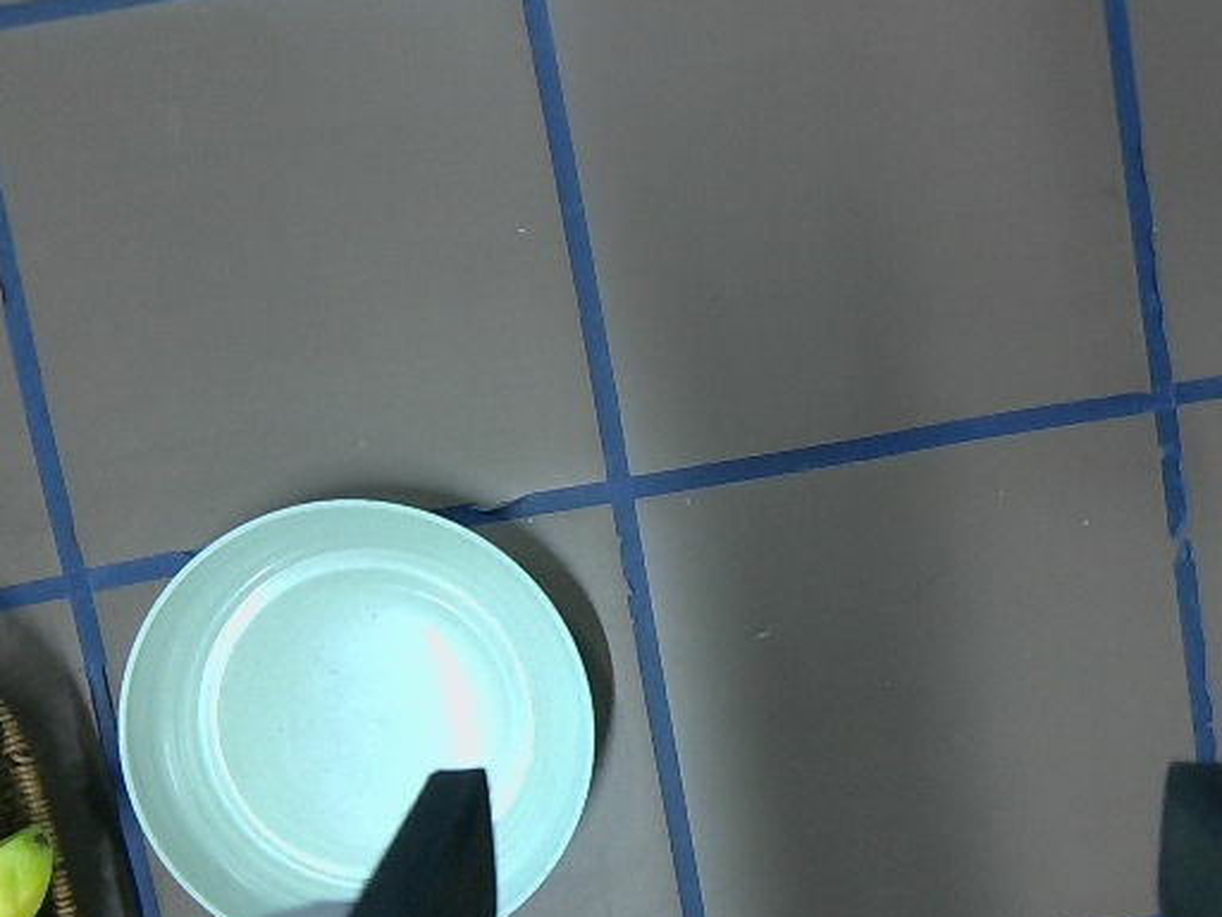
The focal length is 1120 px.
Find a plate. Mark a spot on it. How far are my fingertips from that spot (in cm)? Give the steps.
Where the fingertips would meet: at (824, 794), depth ≈ 15.9 cm
Plate: at (352, 648), depth ≈ 46.4 cm
Forward = object depth − fingertip depth = 46.4 − 15.9 = 30.5 cm
Right of the fingertips ≈ -17.5 cm
Down from the fingertips ≈ 1.3 cm
Distance = √(forward² + right² + down²) = √(30.5² + (-17.5)² + 1.3²) = 35.2 cm
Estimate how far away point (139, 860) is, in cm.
47.6
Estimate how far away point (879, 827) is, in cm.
48.5
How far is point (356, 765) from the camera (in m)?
0.47
